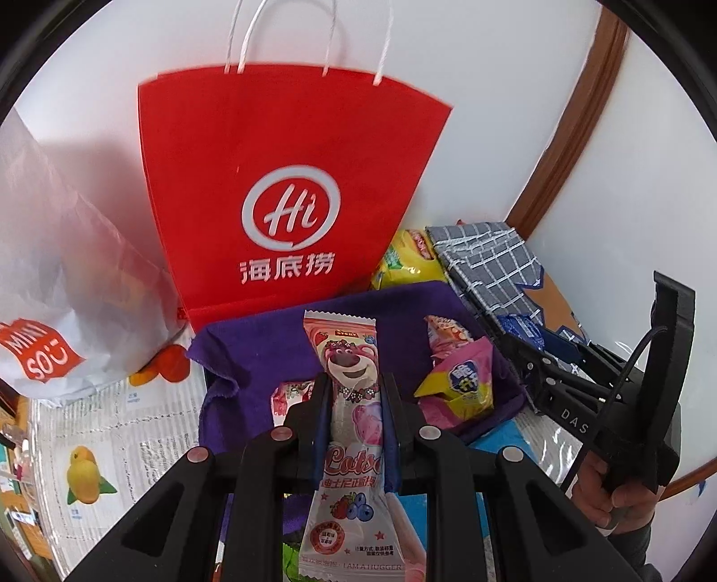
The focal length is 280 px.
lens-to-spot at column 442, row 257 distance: 39 cm
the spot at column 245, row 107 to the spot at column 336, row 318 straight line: 14 cm
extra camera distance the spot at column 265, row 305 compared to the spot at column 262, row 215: 9 cm
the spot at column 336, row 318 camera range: 14 cm
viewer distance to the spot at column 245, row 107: 13 cm
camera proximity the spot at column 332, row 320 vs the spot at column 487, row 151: The spot at column 332, row 320
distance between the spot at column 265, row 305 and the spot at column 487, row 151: 44 cm
